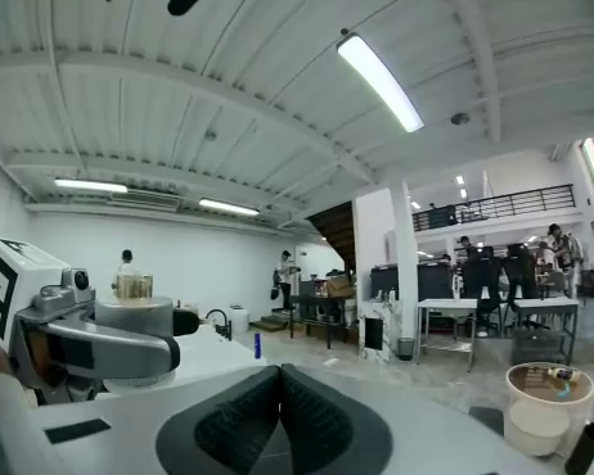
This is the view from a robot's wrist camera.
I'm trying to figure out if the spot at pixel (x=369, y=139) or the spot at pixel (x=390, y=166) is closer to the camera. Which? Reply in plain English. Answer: The spot at pixel (x=369, y=139) is the nearer one.
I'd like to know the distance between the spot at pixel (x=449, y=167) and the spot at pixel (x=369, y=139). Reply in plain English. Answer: Around 130cm.
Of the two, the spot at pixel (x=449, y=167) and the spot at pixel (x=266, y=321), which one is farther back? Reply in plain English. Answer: The more distant is the spot at pixel (x=266, y=321).
